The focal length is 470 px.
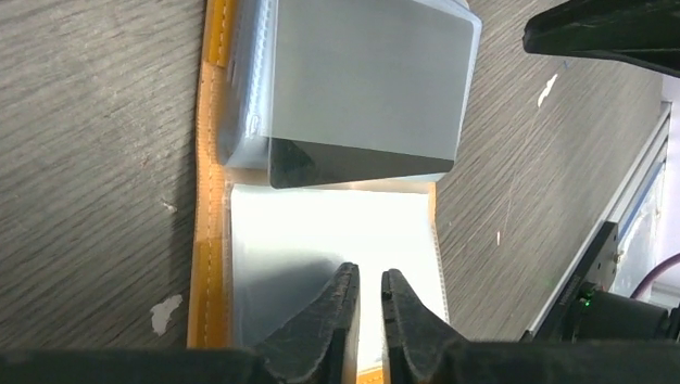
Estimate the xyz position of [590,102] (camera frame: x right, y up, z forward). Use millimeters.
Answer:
(174, 62, 317)

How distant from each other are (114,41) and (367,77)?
2.50 inches

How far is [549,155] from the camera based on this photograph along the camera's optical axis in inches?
11.08

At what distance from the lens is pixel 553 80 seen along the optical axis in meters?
0.267

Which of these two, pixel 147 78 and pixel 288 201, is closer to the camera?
pixel 147 78

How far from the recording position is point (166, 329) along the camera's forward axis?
121mm

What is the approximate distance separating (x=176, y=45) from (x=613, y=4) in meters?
0.105

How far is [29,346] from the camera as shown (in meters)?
0.100

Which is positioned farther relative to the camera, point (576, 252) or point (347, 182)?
point (576, 252)

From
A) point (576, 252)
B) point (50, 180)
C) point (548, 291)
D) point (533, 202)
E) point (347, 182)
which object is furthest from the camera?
point (576, 252)

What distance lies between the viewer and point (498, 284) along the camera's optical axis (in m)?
0.261

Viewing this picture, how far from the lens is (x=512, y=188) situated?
9.93 inches

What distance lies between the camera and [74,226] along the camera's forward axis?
4.05 inches

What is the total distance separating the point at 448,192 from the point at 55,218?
150 millimetres

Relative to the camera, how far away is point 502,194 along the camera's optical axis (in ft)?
0.804

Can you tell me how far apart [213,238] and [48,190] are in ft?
0.125

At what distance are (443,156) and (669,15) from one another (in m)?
0.078

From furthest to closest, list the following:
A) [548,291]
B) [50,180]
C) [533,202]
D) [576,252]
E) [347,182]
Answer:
[576,252]
[548,291]
[533,202]
[347,182]
[50,180]

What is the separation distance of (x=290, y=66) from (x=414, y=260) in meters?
0.087

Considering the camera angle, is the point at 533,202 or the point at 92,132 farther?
the point at 533,202

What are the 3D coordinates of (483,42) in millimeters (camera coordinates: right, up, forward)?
(64, 66, 206)

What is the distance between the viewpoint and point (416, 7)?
143 millimetres

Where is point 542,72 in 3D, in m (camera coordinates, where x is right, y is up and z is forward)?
(0.112, 0.066, 0.254)
